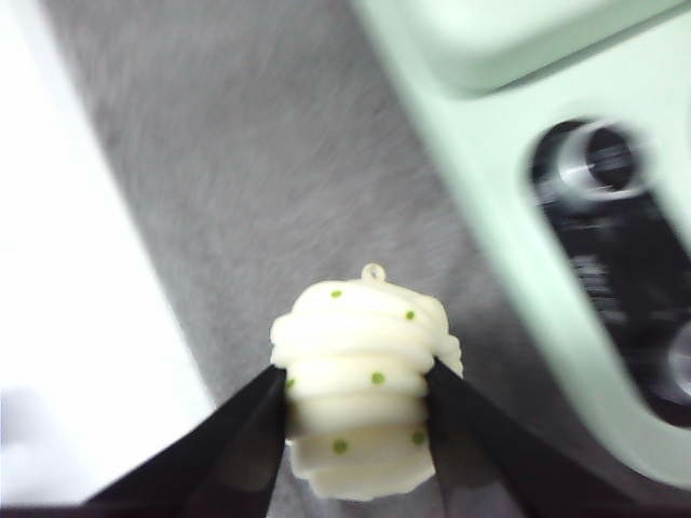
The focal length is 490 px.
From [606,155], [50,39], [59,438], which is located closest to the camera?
[606,155]

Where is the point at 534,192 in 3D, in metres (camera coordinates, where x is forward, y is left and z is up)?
(0.197, -0.073, 0.026)

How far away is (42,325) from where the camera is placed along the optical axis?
242 millimetres

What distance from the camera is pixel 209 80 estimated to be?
0.267 m

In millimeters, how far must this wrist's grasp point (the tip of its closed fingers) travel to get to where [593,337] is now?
112

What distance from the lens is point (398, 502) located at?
0.226 m

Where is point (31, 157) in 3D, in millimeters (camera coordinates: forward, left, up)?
(257, 170, 53)

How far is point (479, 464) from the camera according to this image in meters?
0.080

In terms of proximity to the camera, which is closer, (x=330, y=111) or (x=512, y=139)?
(x=512, y=139)

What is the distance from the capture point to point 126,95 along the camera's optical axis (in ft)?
0.868

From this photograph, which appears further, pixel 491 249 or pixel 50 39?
pixel 50 39

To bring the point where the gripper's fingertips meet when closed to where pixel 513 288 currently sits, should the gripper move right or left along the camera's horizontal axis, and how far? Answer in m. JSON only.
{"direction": "right", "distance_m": 0.065}

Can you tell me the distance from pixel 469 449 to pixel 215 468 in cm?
4.3

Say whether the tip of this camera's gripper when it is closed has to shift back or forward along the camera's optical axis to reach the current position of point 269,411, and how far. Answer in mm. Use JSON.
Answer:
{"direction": "back", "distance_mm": 24}

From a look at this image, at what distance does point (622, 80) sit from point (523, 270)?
0.095m

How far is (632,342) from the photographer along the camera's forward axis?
18.7 cm

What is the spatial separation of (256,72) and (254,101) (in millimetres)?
17

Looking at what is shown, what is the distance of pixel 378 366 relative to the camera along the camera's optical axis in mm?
106

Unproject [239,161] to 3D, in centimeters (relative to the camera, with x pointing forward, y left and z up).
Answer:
(25.9, 6.1, 5.1)

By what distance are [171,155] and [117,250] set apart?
0.186ft

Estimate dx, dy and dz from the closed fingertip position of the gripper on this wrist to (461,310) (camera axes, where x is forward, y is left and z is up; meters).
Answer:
(0.122, -0.053, 0.003)

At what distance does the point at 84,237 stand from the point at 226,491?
21.2cm

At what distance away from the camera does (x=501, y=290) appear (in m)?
0.247

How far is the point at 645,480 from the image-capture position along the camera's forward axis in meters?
0.226

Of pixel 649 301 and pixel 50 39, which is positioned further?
pixel 50 39

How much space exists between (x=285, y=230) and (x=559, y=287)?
134 mm

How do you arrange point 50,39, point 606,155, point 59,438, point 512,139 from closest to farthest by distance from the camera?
point 606,155 < point 512,139 < point 59,438 < point 50,39
